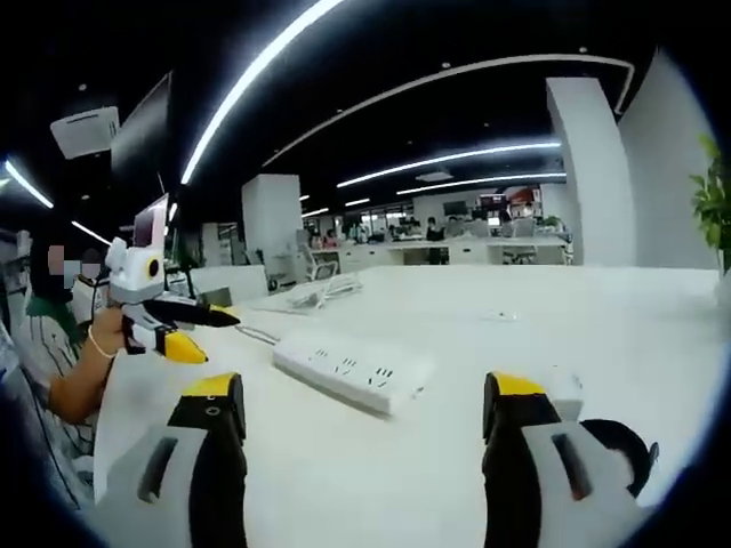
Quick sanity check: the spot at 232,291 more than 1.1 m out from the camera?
yes
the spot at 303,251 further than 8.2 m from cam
no
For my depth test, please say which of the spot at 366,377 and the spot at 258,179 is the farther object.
My answer is the spot at 258,179.
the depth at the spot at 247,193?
Close to 4.58 m.
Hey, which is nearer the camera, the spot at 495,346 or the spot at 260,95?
The spot at 495,346 is closer to the camera.
